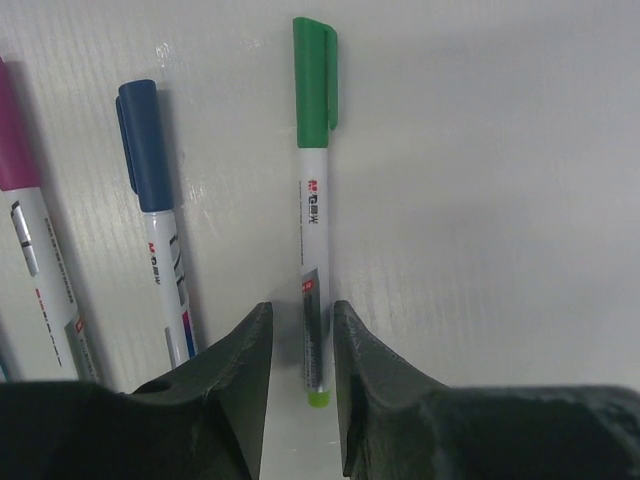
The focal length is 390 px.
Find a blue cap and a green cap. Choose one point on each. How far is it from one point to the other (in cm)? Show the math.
Blue cap: pixel (136, 104), depth ≈ 12.2 cm
Green cap: pixel (314, 37), depth ≈ 12.4 cm
Difference in the image plane ≈ 6.0 cm
Depth difference = 12.4 − 12.2 = 0.2 cm
Distance = √(difference in the image plane² + depth difference²) = √(6.0² + 0.2²) = 6.0 cm
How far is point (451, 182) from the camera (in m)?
0.148
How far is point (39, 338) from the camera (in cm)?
14.2
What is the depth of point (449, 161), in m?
0.147
